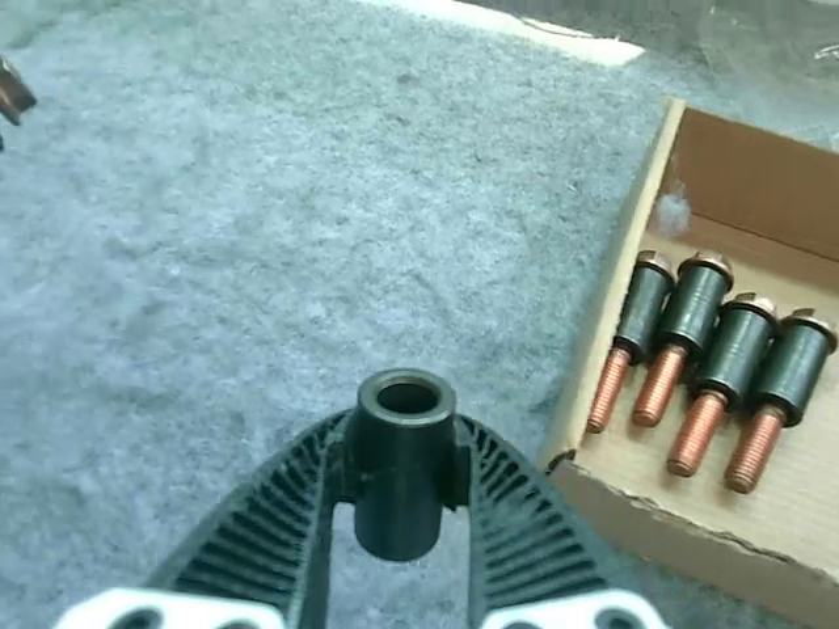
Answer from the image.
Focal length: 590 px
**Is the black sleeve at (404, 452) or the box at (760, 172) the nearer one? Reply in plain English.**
For the black sleeve at (404, 452) versus the box at (760, 172), closer to the camera is the black sleeve.

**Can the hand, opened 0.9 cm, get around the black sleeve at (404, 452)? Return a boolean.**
False

